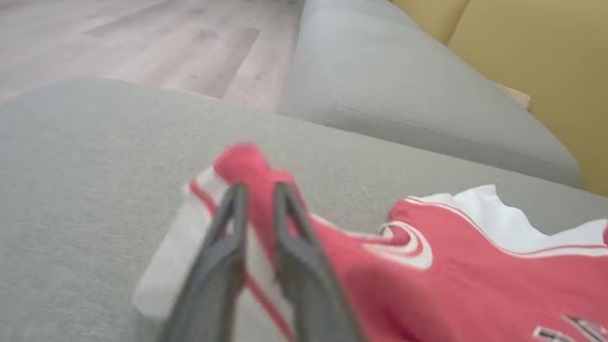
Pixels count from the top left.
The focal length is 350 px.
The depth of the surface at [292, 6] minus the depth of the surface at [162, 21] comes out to one thousand five hundred thirty-five millimetres.
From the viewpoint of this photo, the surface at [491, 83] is one thousand fifty millimetres away.
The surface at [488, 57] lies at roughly one thousand two hundred seventy-seven millimetres from the camera.
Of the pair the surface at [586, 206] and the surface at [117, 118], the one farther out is the surface at [586, 206].
